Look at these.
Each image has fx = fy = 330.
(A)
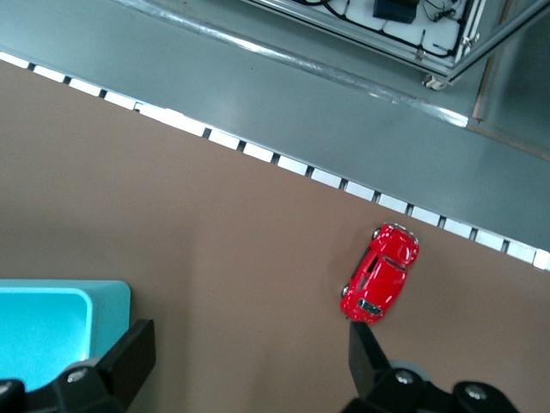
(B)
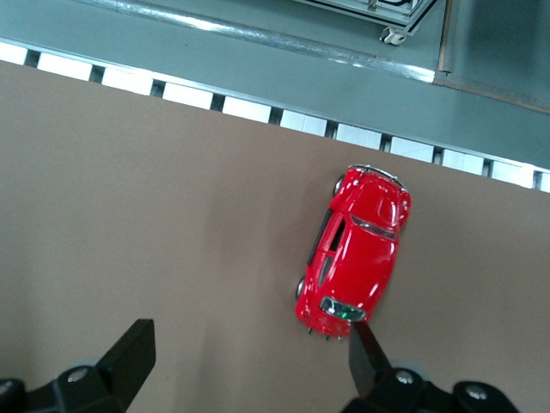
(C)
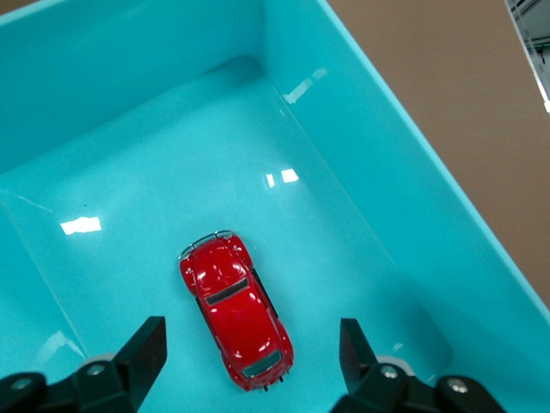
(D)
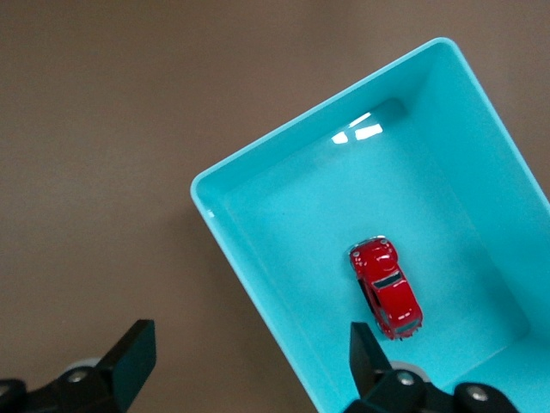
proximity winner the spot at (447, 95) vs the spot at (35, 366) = spot at (447, 95)
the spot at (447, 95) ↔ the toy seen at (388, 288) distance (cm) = 19
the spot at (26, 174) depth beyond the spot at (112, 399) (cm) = 26
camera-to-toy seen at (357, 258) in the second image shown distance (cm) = 18
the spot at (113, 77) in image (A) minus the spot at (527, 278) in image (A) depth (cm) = 73
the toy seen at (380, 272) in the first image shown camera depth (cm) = 32
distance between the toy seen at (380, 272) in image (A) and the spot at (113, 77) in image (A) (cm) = 112
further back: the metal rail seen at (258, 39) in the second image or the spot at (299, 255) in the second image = metal rail seen at (258, 39) in the second image
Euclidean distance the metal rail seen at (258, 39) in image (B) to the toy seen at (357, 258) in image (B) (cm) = 98
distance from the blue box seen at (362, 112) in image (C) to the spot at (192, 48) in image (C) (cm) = 13
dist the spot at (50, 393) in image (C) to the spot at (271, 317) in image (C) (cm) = 13
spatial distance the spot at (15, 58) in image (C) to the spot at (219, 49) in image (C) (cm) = 13
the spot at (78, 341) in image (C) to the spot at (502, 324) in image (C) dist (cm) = 27
